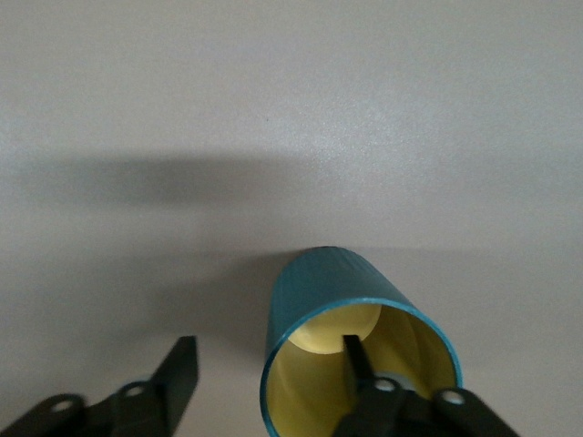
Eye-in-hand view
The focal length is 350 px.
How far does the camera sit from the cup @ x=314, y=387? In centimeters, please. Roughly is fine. 20 cm.
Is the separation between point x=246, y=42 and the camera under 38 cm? Yes.
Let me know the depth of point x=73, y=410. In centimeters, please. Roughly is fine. 10 cm.
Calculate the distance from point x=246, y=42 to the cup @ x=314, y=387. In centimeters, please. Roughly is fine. 20 cm.
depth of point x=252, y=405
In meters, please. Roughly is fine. 0.25 m.
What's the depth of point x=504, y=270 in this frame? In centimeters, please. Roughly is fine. 24 cm.
